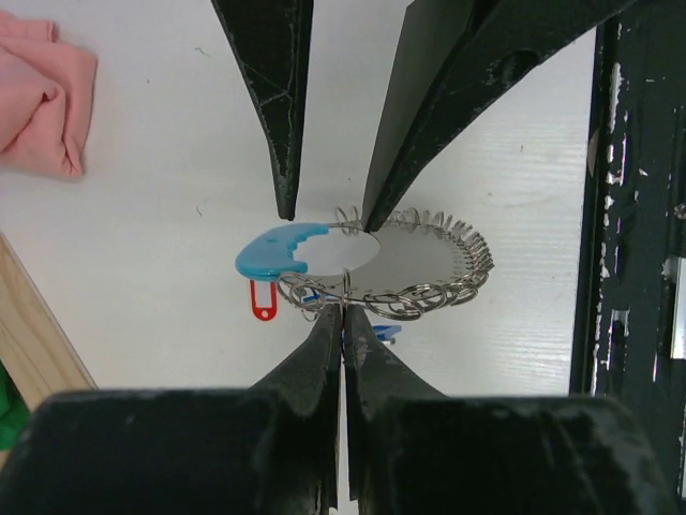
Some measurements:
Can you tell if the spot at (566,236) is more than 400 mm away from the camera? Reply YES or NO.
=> NO
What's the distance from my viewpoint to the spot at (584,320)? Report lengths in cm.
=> About 29.9 cm
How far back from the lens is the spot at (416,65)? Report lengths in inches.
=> About 4.0 in
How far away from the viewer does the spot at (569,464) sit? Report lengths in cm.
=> About 3.0 cm
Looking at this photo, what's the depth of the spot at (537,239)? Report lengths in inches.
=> About 11.9 in
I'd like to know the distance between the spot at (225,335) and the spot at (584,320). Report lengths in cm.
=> About 28.5 cm
